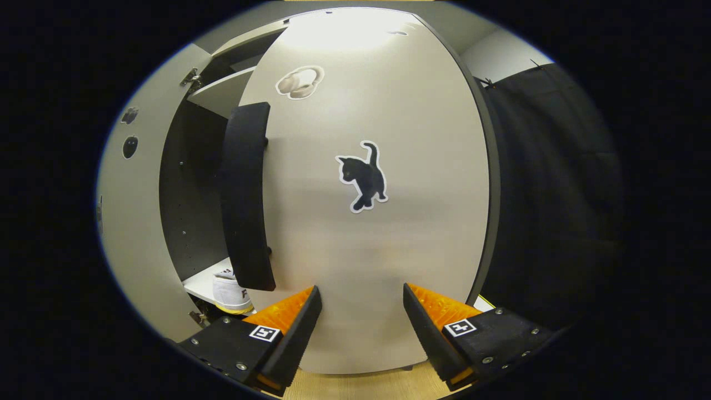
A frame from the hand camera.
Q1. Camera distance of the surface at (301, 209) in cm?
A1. around 13.1cm

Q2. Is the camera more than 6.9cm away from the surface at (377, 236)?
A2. yes

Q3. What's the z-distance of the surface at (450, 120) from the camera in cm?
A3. around 13.3cm

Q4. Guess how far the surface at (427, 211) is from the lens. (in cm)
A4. around 13.9cm

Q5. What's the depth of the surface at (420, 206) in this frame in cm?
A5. around 13.8cm

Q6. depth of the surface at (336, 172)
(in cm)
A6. around 13.0cm

